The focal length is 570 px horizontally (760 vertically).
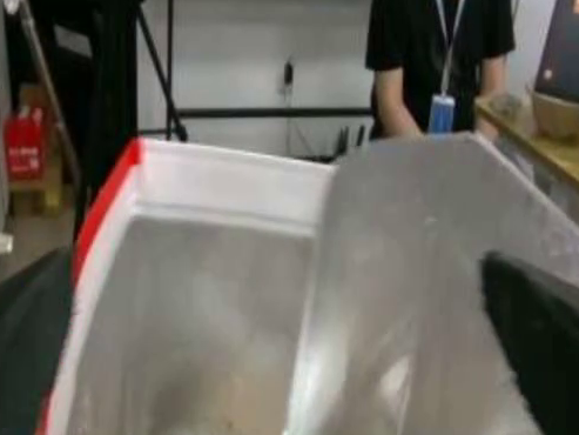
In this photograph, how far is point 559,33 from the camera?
3.871 ft

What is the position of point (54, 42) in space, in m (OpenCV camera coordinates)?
(-1.023, -0.569, 2.393)

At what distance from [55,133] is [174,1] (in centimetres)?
69.8

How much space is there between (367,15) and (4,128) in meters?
1.72

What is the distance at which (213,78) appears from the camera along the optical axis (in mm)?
2730

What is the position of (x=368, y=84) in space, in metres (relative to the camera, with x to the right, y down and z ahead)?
(0.388, -0.506, 2.976)

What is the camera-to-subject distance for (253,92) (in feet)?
9.26

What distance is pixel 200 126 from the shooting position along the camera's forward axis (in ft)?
9.13

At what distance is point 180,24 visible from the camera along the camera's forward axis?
8.489 feet

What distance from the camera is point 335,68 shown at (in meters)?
2.90

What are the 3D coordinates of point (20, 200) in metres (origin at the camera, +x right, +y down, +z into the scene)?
(-1.155, -0.056, 2.329)

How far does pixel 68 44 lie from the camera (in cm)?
237.6

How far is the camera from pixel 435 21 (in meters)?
1.84

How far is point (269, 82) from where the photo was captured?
9.278 ft
